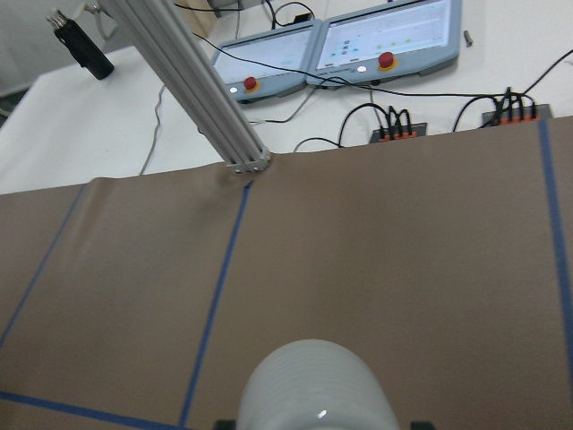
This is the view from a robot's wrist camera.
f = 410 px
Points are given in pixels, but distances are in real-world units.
**Determine the distance from the spot at (422, 305) to the spot at (308, 346).**
297 mm.

**the depth at the spot at (242, 253)?**
579 mm.

**What's the length of the vector from the spot at (429, 249) to the spot at (440, 188)?**
85 mm.

